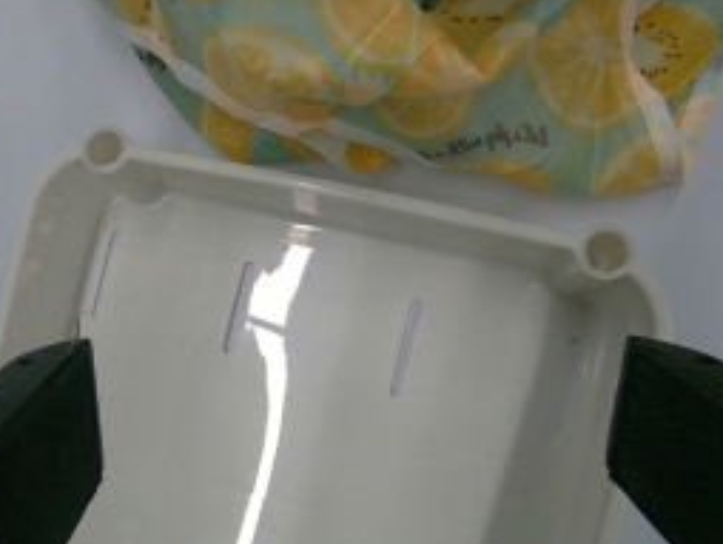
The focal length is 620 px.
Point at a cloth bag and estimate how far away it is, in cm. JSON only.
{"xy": [425, 69], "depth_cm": 15.1}
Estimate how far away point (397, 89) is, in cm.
15.5
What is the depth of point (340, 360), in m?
0.224
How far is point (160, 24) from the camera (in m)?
0.187
